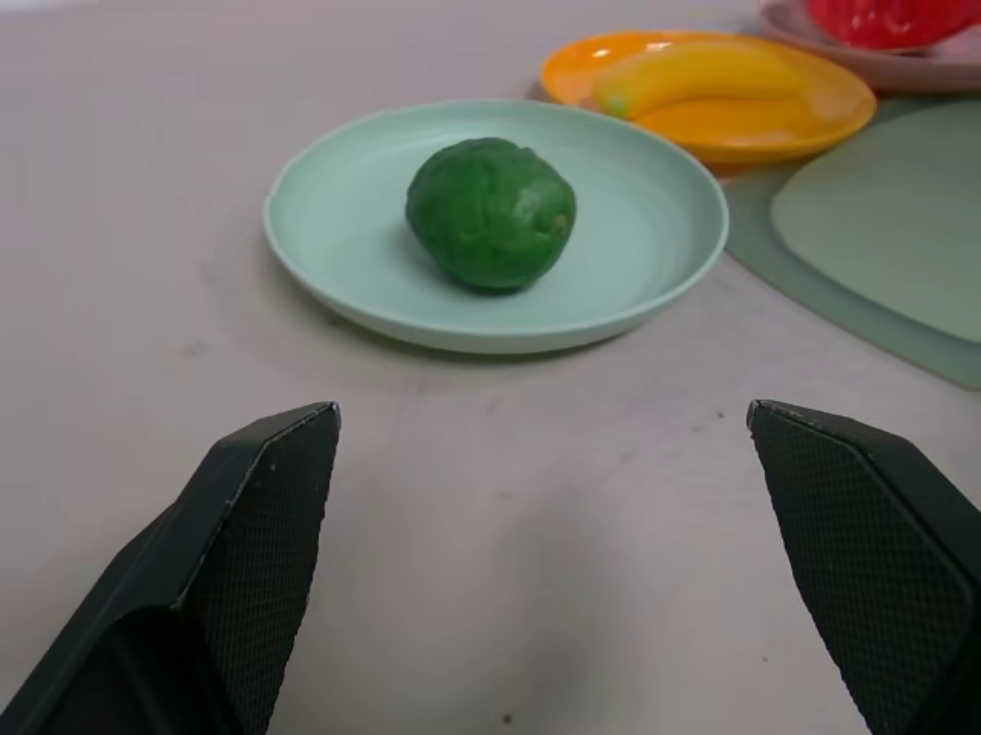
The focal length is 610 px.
Check whether the width of the fruit near (488, 207) is under 100 mm. -> Yes.
